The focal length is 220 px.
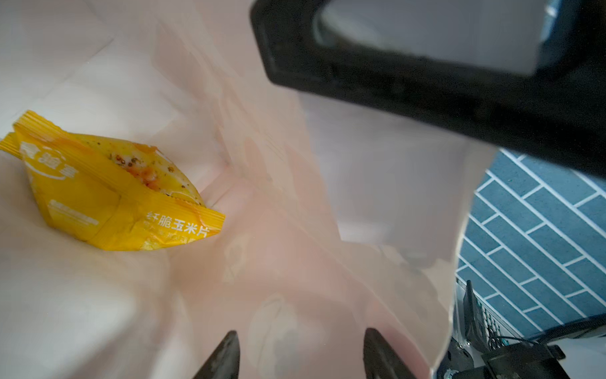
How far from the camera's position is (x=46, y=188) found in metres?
0.144

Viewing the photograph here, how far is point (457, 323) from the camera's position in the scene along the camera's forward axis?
0.447 meters

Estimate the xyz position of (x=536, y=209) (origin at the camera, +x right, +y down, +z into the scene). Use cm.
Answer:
(47.8, 3.9, 46.0)

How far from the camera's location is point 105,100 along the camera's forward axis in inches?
7.21

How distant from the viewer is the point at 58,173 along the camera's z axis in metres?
0.147

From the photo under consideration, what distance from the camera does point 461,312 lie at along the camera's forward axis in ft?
1.577

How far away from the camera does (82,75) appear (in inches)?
6.74

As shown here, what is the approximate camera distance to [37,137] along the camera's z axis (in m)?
0.144

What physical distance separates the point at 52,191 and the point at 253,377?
0.577 feet

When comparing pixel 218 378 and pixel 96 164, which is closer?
pixel 218 378

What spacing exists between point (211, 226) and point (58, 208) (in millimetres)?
99

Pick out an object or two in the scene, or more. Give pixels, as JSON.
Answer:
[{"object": "yellow packet", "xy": [111, 198]}]

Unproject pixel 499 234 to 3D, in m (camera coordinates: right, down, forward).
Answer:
(0.444, 0.097, 0.503)

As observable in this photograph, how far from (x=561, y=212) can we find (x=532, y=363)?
0.356m

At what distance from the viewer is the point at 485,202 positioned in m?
0.497

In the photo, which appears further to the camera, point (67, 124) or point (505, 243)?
point (505, 243)

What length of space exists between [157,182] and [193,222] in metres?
0.043

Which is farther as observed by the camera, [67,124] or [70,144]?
[67,124]
